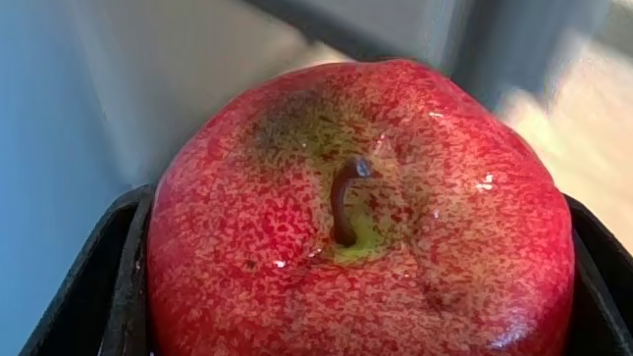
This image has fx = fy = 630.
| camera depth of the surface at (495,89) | 34.3 centimeters |
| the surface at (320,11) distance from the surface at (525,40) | 12.8 centimeters |
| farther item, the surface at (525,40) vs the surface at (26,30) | the surface at (26,30) |
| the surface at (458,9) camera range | 32.5 centimeters |
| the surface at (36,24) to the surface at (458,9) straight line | 59.7 centimeters |
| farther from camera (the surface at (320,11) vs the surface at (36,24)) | the surface at (36,24) |
